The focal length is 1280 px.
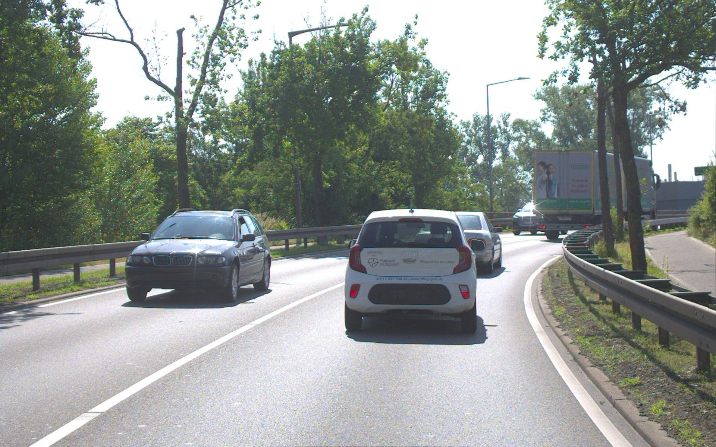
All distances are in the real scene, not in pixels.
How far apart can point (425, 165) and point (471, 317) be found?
46665 millimetres

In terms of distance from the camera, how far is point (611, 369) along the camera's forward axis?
11.3 metres

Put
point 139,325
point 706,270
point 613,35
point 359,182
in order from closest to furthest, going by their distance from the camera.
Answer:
point 139,325 → point 613,35 → point 706,270 → point 359,182

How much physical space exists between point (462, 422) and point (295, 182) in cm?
4832

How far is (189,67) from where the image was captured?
33.3 m

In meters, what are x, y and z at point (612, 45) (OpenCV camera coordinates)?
(4.11, -2.76, 20.43)

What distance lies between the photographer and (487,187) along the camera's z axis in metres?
74.1

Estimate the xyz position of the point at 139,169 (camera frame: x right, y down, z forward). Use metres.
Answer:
(-7.27, -1.66, 43.02)

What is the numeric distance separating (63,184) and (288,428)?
27762mm

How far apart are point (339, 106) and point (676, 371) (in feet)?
114

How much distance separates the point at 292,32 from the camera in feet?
147

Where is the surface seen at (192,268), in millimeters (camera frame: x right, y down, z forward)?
(-2573, 782, 20188)

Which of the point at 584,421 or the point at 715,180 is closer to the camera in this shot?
the point at 584,421

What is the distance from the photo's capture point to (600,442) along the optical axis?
26.8 feet

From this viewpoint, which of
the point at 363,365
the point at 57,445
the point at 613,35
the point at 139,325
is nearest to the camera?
the point at 57,445

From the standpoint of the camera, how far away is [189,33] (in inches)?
1310

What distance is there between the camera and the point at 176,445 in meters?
8.14

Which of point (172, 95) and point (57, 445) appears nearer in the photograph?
point (57, 445)

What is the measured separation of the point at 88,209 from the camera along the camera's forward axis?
36.9m

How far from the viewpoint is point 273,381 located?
10.9 m

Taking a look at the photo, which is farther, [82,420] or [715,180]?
[715,180]

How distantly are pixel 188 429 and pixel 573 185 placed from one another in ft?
146

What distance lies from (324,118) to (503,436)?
117 ft
